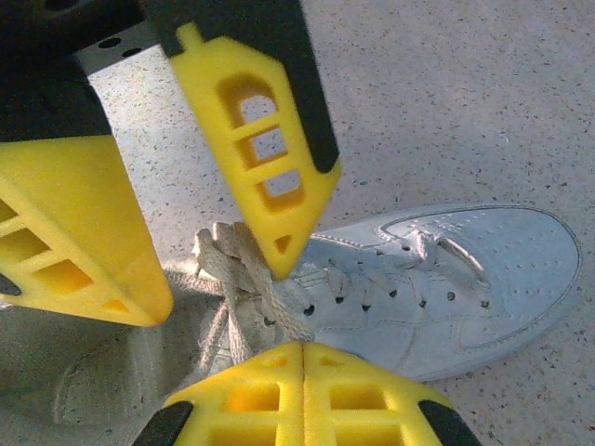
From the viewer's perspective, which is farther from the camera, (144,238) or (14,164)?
(144,238)

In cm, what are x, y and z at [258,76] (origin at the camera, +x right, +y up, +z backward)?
(-0.8, 2.9, -7.0)

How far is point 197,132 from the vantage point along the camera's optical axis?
30.5 centimetres

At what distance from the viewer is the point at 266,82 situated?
0.071 m

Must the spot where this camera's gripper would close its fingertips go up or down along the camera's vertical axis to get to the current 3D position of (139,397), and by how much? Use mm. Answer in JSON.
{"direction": "down", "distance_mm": 49}

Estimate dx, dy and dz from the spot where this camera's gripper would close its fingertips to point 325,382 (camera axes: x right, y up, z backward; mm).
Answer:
(4, 4, 23)

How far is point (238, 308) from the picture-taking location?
11.5 cm

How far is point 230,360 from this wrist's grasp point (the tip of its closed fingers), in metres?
0.032

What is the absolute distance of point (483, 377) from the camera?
19.6 cm

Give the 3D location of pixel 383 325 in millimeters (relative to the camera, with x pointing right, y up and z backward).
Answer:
(33, -38, -140)

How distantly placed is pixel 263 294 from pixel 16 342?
9.5 cm

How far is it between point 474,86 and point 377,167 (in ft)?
0.419

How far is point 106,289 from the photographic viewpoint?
0.302 ft

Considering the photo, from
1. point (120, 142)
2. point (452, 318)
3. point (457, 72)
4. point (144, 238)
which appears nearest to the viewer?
point (144, 238)

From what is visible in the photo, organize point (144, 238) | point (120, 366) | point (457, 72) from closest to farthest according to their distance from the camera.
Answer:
1. point (144, 238)
2. point (120, 366)
3. point (457, 72)

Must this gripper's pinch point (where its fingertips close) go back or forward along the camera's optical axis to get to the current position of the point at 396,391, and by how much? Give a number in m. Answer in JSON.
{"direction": "back", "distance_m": 0.027}

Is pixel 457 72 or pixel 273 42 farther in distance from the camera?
pixel 457 72

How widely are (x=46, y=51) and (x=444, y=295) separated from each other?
0.151 meters

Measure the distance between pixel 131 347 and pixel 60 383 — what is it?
3.3 cm

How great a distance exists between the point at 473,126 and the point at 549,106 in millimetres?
70

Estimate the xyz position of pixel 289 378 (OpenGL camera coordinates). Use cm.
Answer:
(-0.2, -3.0, -7.1)

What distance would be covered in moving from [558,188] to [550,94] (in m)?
0.101

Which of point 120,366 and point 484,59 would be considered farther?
point 484,59

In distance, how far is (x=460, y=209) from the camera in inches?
7.82

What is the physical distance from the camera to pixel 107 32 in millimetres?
90

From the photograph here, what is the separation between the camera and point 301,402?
0.207ft

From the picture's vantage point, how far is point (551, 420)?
0.184m
